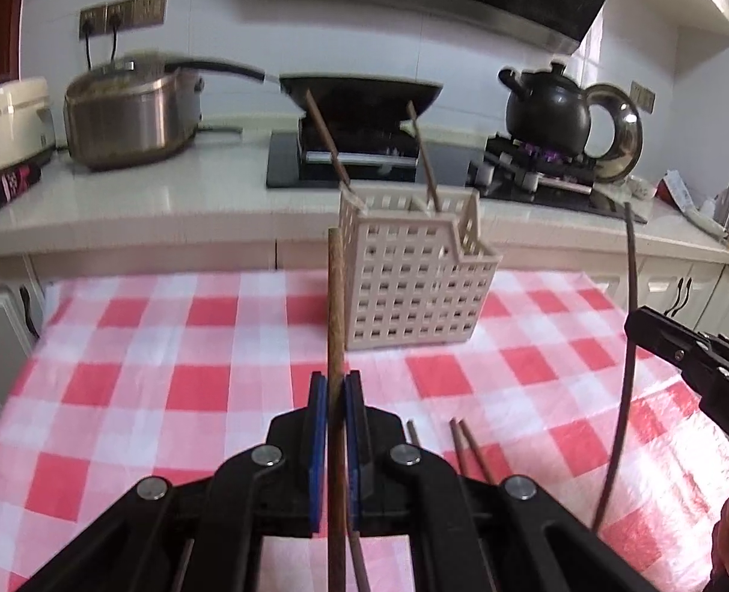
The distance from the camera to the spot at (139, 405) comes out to 27 centimetres.
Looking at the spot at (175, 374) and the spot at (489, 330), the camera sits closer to the spot at (175, 374).
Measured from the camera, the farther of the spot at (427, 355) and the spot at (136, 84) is the spot at (136, 84).
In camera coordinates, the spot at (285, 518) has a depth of 6 centimetres.
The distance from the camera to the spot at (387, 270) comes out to 32 centimetres.
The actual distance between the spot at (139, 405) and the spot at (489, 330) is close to 38 centimetres.
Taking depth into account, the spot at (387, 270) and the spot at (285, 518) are 27 centimetres apart.
